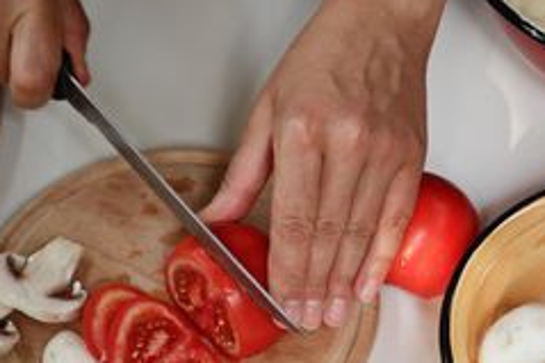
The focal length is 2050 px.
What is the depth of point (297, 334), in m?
1.100
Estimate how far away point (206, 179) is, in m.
1.169
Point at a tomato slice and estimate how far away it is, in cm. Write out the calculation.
Position in the image: (222, 291)
Edges: (213, 227), (247, 357)
Size in pixels = √((247 − 213)² + (357 − 227)²) = 134 px
Real size ≈ 7.1 cm
Depth = focal length × real size / size in pixels = 2050 × 7.1 / 134 = 108.6 cm
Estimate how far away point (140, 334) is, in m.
1.086
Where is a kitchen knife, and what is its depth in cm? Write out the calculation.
Position in the image: (167, 192)
Edges: (58, 74), (299, 332)
Size in pixels = √((299 − 58)² + (332 − 74)²) = 353 px
Real size ≈ 19.2 cm
Depth = focal length × real size / size in pixels = 2050 × 19.2 / 353 = 111.5 cm
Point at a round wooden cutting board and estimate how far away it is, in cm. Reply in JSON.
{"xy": [137, 261], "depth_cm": 113.6}
